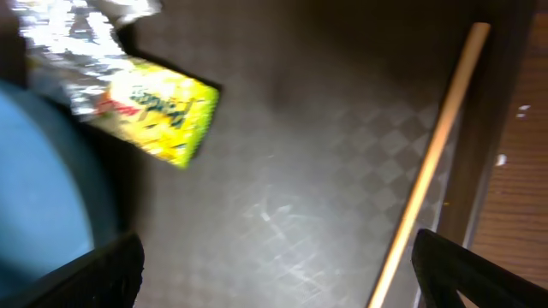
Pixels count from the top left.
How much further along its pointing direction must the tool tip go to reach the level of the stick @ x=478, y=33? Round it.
8 cm
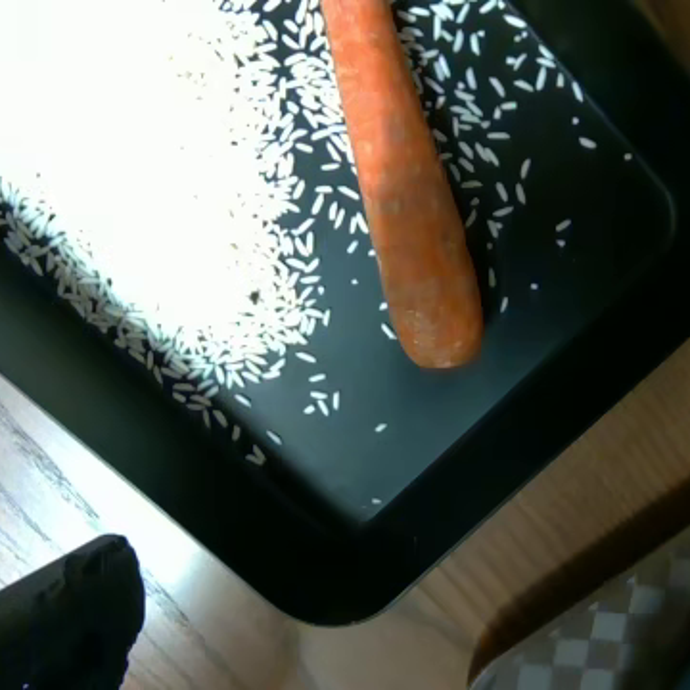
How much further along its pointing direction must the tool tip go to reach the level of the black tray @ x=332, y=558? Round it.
9 cm
